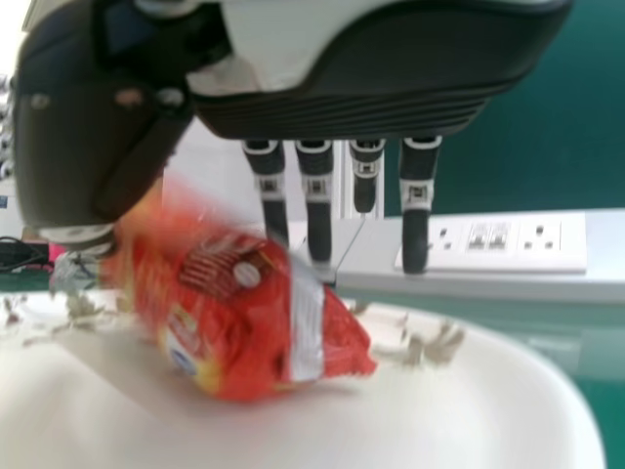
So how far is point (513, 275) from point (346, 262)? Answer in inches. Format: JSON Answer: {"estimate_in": 8.9}
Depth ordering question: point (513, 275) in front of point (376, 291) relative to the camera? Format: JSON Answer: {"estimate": true}
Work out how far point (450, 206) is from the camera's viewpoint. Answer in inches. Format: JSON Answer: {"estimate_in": 19.4}
